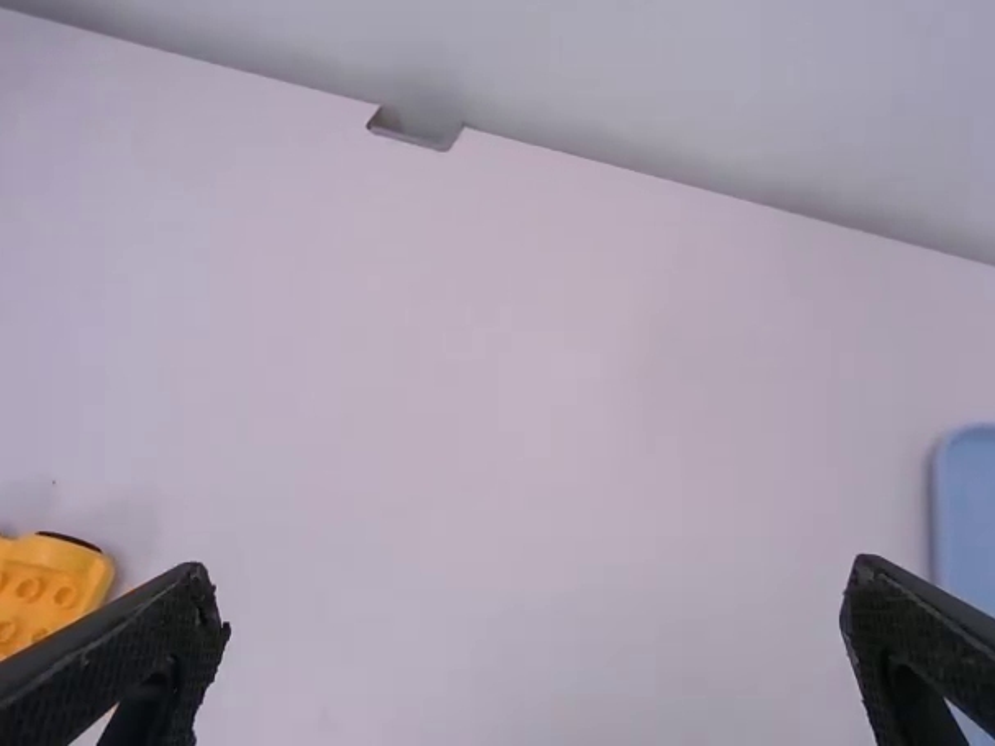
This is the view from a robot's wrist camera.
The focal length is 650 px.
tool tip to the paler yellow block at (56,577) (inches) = 10.1
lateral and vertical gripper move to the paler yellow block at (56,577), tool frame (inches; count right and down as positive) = [-7.5, 4.7]
